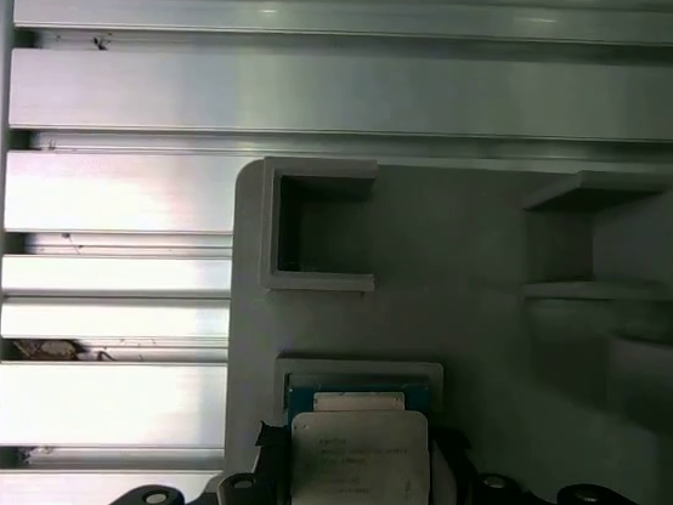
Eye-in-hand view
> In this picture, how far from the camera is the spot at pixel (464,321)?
Roughly 17.8 cm.
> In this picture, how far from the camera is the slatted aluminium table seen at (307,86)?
Roughly 18.7 cm.
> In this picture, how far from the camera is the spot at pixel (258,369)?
Roughly 17.3 cm.
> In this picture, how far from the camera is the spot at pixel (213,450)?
Roughly 17.7 cm.
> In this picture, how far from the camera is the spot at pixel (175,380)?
Roughly 17.8 cm.
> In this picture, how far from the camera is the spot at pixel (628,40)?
Roughly 19.5 cm.
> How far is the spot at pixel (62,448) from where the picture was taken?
Roughly 17.6 cm.
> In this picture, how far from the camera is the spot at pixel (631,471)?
Roughly 17.7 cm.
